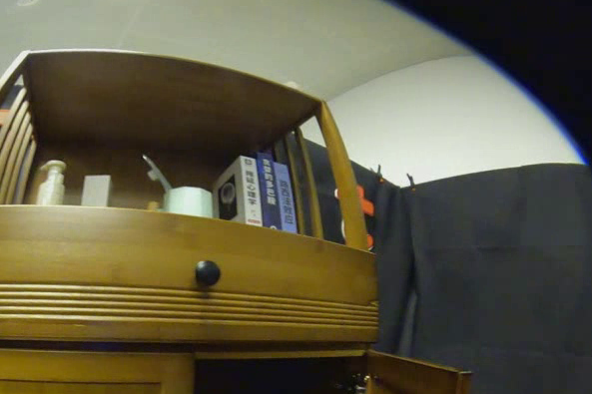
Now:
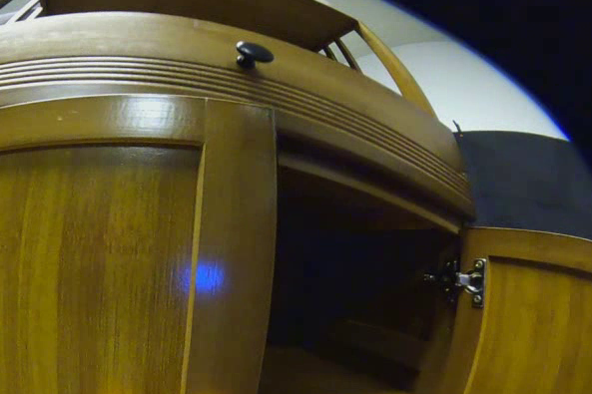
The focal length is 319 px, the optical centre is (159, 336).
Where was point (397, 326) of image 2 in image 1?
out of view
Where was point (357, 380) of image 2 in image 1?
out of view
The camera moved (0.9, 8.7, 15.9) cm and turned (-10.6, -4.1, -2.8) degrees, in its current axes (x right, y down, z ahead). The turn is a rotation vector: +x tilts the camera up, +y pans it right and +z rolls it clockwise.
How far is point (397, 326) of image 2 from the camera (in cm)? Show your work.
Same point in image 1: out of view, so can't triangulate
Depth ≈ 29.0 cm
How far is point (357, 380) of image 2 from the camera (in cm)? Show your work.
Same point in image 1: out of view, so can't triangulate
Depth ≈ 31.1 cm
